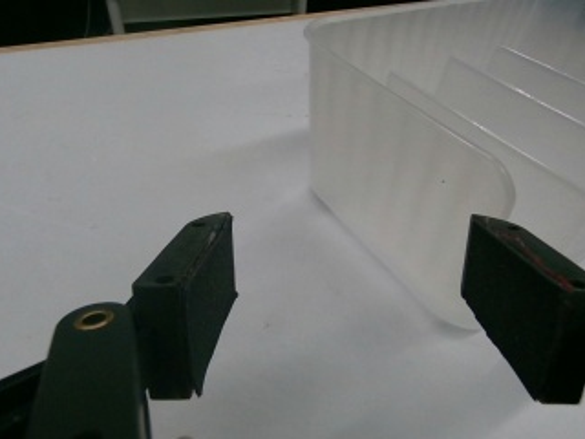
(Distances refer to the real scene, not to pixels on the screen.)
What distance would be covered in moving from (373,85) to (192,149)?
5.71 inches

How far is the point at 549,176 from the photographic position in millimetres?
168

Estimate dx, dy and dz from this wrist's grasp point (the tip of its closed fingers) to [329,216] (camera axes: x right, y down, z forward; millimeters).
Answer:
(6, -9, 111)

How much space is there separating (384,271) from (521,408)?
80 millimetres

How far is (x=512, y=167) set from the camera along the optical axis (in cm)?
18.0

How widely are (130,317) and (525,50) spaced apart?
0.331 meters

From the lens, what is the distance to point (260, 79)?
1.096 ft

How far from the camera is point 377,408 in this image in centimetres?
15.1

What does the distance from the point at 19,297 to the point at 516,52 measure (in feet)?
1.035

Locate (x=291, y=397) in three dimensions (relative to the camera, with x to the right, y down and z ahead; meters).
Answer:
(0.000, 0.068, 0.152)

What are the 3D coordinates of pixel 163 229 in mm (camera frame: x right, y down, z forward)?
(-66, 5, 209)

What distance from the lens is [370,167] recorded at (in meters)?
0.172

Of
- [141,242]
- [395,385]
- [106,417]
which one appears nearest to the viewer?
[106,417]

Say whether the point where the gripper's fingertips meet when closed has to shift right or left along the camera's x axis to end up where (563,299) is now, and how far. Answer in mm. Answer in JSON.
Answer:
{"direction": "right", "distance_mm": 31}

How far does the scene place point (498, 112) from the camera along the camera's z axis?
0.232 meters

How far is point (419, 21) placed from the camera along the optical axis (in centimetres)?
22.1

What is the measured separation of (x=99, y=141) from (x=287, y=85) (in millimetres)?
153

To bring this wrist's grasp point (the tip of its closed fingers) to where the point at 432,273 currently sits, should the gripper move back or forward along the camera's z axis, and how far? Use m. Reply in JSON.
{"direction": "forward", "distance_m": 0.053}

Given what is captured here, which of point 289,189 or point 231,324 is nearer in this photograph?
point 231,324

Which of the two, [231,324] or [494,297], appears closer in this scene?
[494,297]

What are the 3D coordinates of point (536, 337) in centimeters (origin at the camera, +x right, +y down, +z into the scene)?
(4.6, 2.2, 7.2)

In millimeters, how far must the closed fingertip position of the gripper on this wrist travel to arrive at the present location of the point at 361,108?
73

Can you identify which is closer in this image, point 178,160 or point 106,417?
point 106,417

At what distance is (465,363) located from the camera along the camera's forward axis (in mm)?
166

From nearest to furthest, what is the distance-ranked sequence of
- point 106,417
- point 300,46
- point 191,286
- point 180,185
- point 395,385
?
1. point 106,417
2. point 191,286
3. point 395,385
4. point 180,185
5. point 300,46

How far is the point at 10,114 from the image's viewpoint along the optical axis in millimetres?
271

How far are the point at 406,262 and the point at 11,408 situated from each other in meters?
0.150
